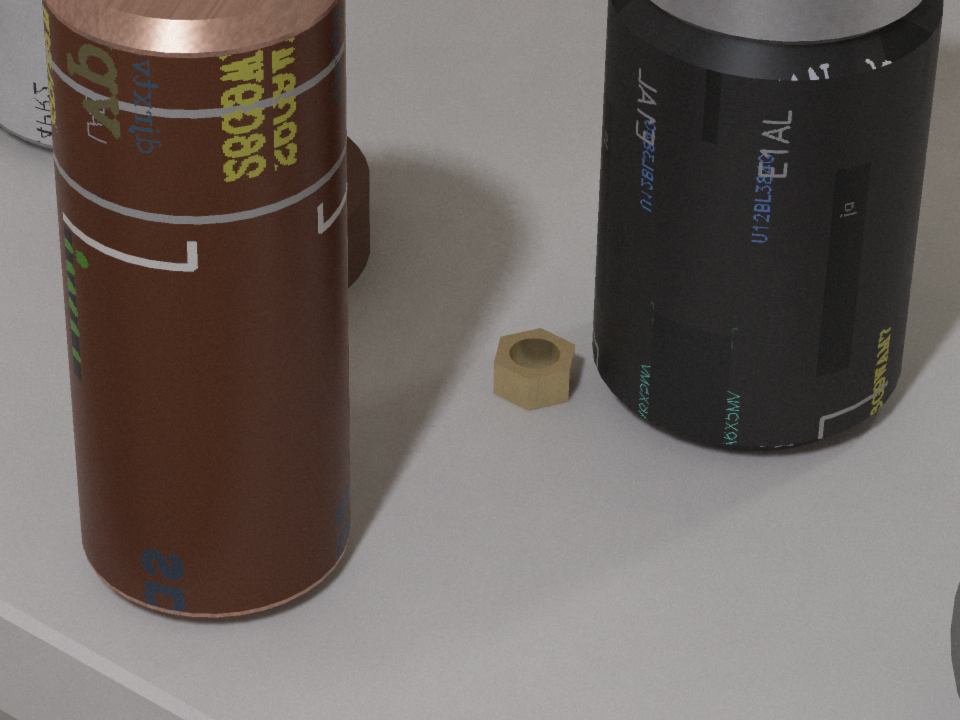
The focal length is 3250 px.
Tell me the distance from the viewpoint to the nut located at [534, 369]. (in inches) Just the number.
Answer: 26.8
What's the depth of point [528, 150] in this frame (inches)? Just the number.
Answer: 30.1
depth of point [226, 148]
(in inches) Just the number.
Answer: 22.1
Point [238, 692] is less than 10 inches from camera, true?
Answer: No
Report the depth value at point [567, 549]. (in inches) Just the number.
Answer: 25.5
